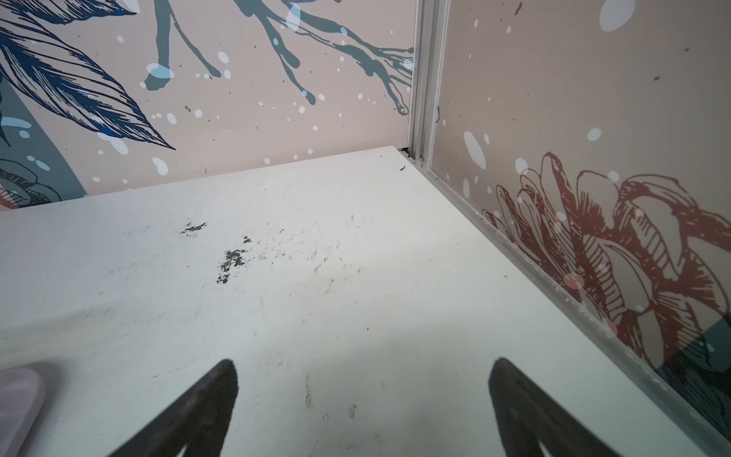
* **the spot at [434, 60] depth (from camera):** 425 millimeters
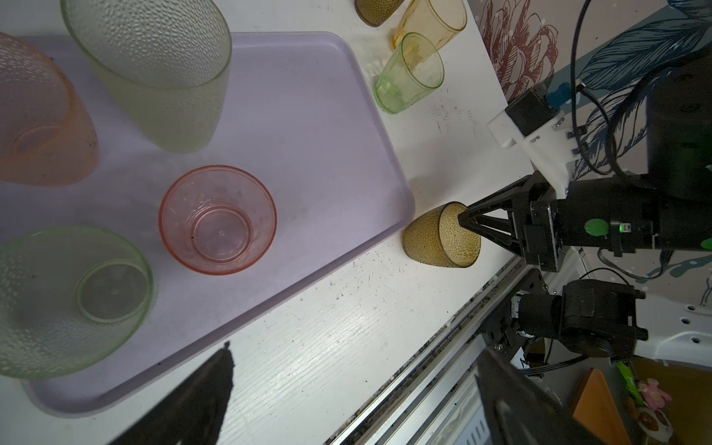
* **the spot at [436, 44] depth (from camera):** 370 millimeters
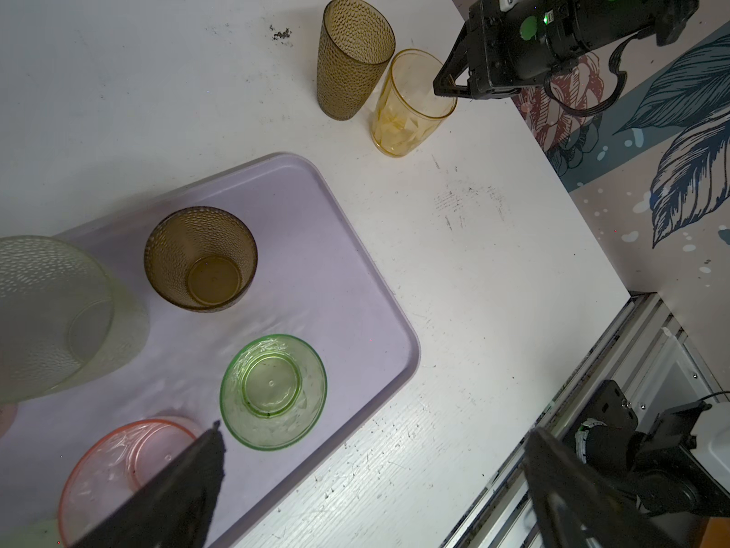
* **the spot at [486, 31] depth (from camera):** 254 millimeters
